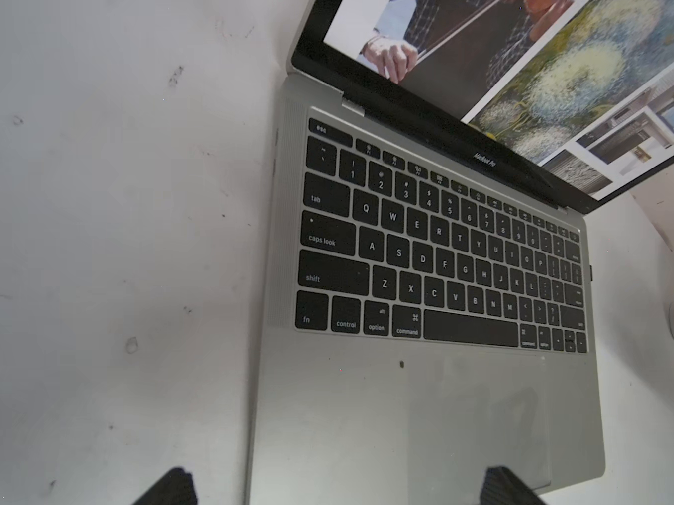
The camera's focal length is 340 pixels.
The distance separating the laptop from the fingertips is eleven centimetres.
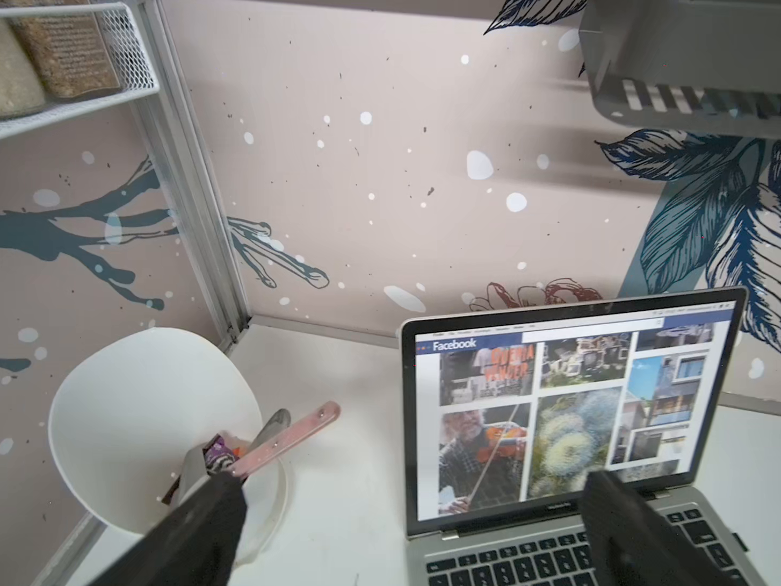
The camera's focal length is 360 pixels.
The distance separating the laptop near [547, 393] from the fingertips is twenty-four centimetres.
